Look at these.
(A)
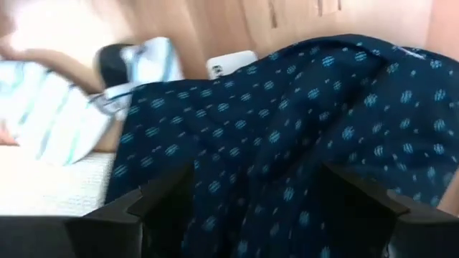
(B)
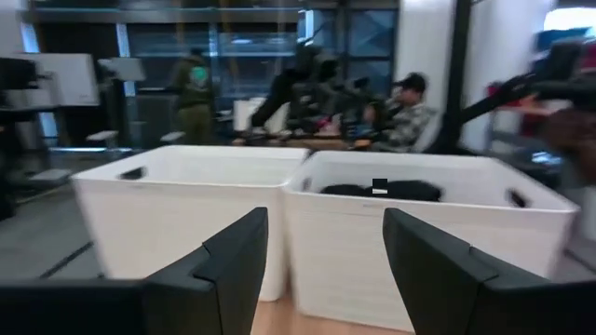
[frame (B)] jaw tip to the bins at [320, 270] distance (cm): 37
